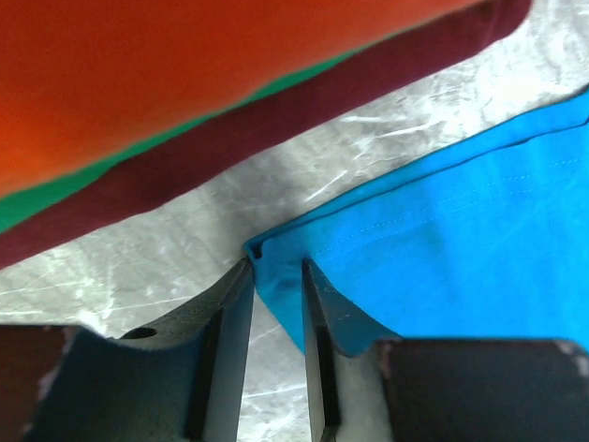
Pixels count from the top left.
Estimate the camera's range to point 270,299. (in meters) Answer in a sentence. Point 270,299 lies at roughly 0.160 m from the camera.
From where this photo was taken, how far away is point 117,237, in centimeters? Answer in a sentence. Point 117,237 lies at roughly 13.8 cm from the camera.
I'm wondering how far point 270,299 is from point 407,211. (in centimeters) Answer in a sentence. A string stretched from point 407,211 to point 270,299 would measure 7.0 cm.
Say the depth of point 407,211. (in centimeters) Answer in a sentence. Relative to the camera, point 407,211 sits at a depth of 15.3 cm.
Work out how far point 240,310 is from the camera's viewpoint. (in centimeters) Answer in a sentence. In camera coordinates, point 240,310 has a depth of 11.2 cm.
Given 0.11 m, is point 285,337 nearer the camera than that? nope
